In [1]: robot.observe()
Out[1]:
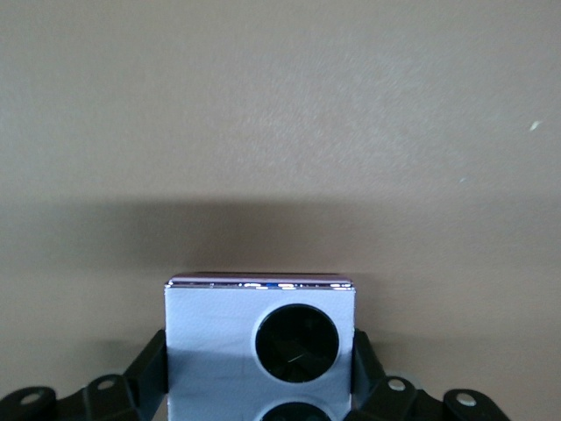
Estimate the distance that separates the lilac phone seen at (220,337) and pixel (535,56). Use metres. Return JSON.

{"value_m": 0.167}

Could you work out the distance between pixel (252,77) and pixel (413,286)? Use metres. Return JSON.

{"value_m": 0.110}

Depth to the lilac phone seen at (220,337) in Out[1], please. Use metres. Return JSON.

{"value_m": 0.127}

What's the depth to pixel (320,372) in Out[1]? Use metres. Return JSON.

{"value_m": 0.127}

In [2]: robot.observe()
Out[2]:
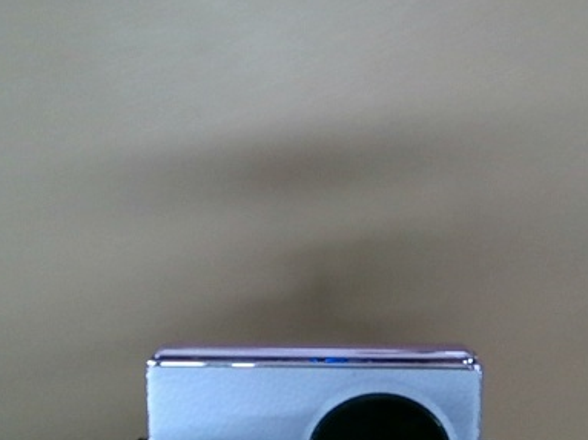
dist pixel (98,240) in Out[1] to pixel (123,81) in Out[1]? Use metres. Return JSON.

{"value_m": 0.066}

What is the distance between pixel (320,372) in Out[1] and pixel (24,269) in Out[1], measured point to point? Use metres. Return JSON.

{"value_m": 0.130}

